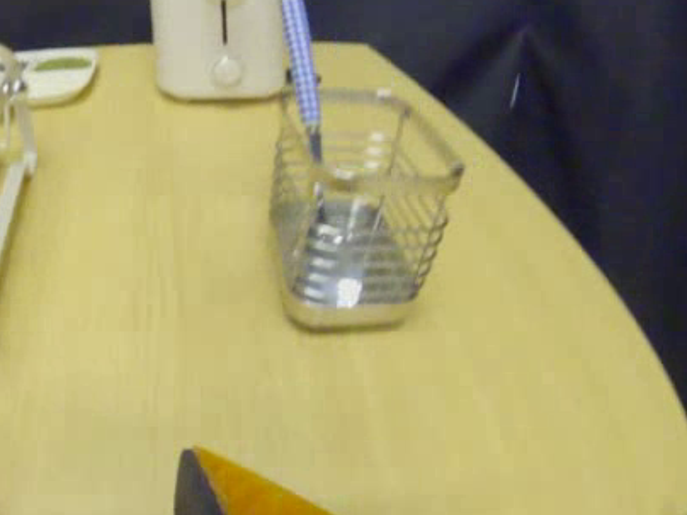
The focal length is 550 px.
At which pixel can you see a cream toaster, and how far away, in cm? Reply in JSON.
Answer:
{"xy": [218, 19], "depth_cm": 42.4}

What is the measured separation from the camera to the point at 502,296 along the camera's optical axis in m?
0.33

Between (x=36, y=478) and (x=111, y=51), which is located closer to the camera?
(x=36, y=478)

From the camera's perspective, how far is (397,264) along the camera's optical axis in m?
0.28

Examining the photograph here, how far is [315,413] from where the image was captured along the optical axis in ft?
0.80

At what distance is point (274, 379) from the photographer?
0.25m

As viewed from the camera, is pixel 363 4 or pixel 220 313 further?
pixel 363 4

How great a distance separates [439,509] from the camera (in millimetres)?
214

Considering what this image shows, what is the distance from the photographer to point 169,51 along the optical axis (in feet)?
1.46

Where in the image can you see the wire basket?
(357, 211)

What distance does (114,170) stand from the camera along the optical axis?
0.38 m

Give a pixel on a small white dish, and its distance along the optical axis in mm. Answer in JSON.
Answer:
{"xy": [55, 75], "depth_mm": 493}

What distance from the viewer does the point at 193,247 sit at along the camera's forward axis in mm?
321

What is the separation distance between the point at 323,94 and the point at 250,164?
144 mm

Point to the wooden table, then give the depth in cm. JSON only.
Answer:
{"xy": [135, 305], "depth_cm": 27.4}

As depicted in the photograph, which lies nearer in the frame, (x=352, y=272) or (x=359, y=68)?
(x=352, y=272)

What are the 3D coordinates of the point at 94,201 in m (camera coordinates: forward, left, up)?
(0.343, 0.168, 0.045)

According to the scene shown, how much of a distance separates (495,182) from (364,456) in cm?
29.4

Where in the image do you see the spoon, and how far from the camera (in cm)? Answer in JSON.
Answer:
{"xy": [301, 70], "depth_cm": 26.0}

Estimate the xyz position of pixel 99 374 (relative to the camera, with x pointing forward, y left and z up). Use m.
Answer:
(0.231, 0.110, -0.064)

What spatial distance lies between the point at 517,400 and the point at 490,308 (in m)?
0.07

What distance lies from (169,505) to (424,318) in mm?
177
